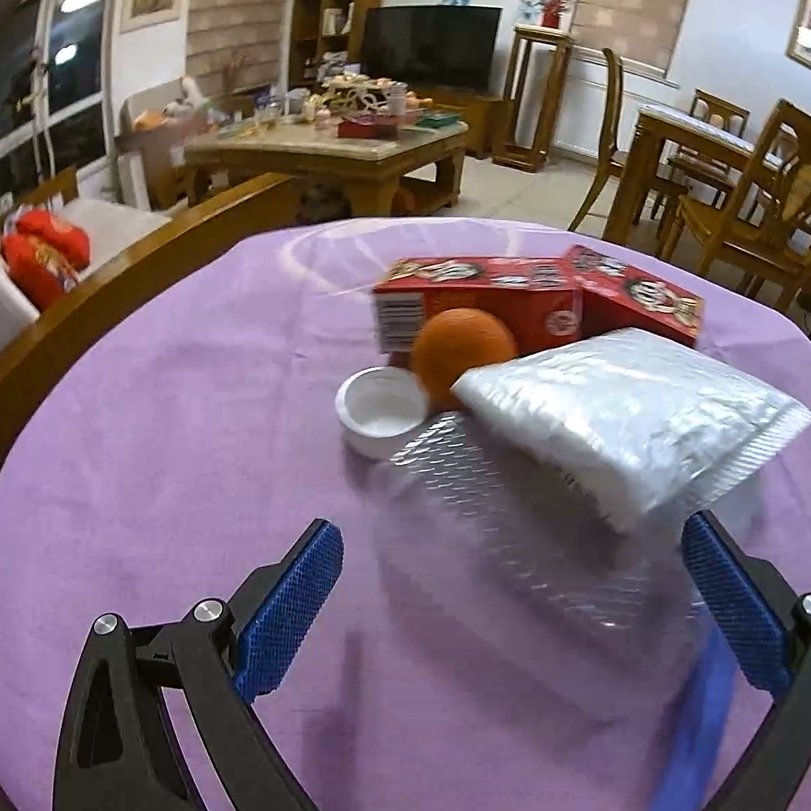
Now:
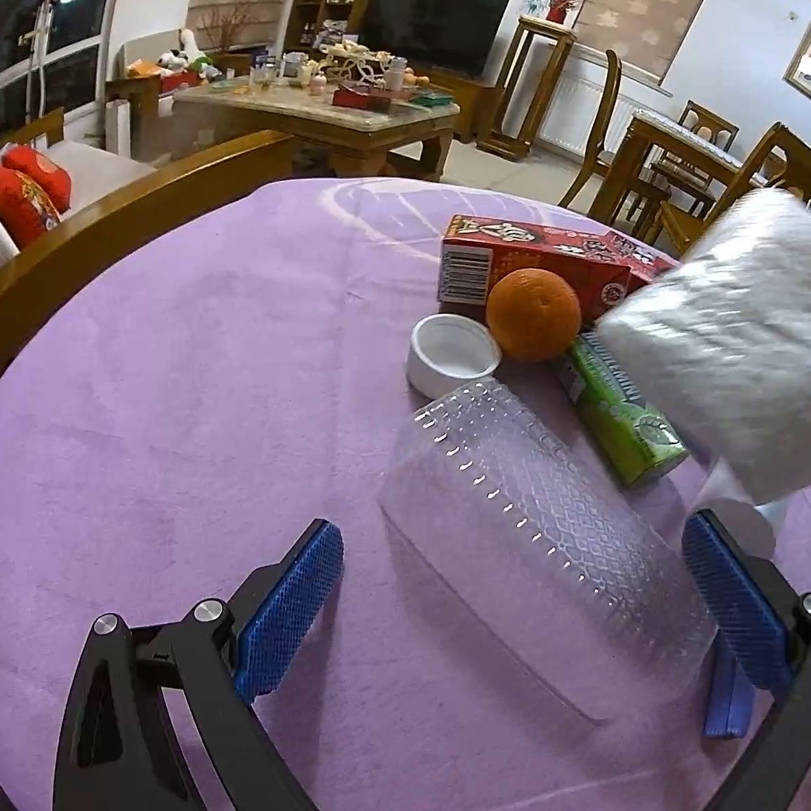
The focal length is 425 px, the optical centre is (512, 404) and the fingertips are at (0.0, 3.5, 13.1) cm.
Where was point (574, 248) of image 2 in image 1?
[517, 278]
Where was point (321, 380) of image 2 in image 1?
[264, 444]
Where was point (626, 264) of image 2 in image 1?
[579, 285]
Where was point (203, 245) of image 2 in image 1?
[169, 316]
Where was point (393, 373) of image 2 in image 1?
[332, 431]
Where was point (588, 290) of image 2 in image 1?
[528, 322]
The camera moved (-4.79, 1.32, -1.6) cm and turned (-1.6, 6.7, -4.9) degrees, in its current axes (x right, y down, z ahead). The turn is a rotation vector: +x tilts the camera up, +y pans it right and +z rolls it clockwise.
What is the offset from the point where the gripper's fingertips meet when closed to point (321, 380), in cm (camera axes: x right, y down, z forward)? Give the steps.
In image 1: (264, 444)
Lens distortion: too large to triangulate
Estimated depth ~ 16.1 cm
Right of the camera ~ -7.8 cm
Down from the camera ~ -1.0 cm
Offset = (right, down, depth) - fingertips = (-7.8, -1.0, 16.1) - (0.0, 3.5, 13.1) = (-7.8, -4.5, 3.0) cm
If I closed now, would that point be between the fingertips? no
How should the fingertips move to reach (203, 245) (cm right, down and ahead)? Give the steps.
In image 1: (169, 316)
Lens distortion: too large to triangulate
Estimated depth ~ 18.5 cm
Right of the camera ~ -17.9 cm
Down from the camera ~ -9.2 cm
Offset = (right, down, depth) - fingertips = (-17.9, -9.2, 18.5) - (0.0, 3.5, 13.1) = (-17.9, -12.7, 5.4) cm
If I closed now, would that point be between the fingertips? no
